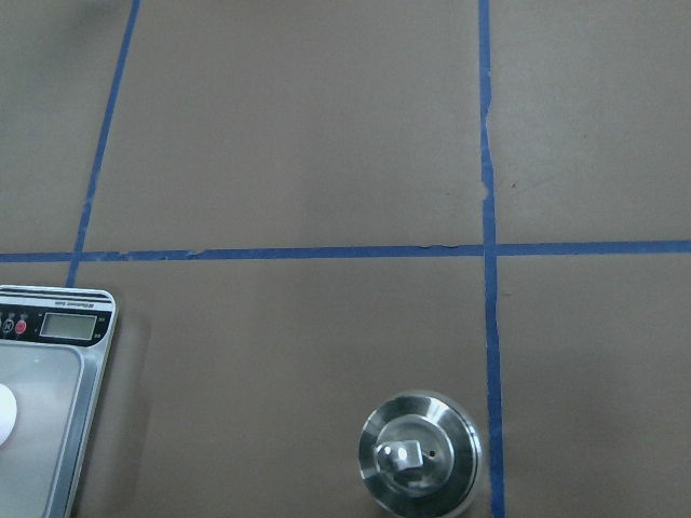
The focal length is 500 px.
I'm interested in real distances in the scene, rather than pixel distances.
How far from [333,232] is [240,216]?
9.3 centimetres

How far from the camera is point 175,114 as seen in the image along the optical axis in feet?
1.724

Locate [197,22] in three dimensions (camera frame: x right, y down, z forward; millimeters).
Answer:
(-169, -266, 563)

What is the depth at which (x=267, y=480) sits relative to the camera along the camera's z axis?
0.386 metres

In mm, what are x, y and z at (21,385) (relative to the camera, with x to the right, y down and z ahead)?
(-277, 109, 422)

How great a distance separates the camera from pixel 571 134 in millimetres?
424

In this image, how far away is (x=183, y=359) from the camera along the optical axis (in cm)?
43.3

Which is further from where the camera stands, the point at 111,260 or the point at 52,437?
the point at 111,260

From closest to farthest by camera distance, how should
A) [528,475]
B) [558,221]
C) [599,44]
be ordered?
[528,475]
[558,221]
[599,44]

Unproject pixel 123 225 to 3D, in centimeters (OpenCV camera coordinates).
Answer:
(-22.1, -3.2, 49.4)

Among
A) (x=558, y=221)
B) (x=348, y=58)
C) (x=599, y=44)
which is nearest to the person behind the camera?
(x=558, y=221)

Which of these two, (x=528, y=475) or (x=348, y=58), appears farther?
(x=348, y=58)

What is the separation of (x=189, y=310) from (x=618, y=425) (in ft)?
1.155

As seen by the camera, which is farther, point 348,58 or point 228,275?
point 348,58

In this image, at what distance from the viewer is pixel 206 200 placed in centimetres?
48.3

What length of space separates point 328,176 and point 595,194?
0.744 feet

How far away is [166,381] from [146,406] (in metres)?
0.026

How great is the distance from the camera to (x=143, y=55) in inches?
22.21

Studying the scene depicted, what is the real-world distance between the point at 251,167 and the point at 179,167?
77 millimetres

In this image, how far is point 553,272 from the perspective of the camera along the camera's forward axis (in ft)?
1.281

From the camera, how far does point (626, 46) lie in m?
0.440

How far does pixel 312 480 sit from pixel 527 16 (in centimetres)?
45.4

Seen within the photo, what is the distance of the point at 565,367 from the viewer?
14.45 inches
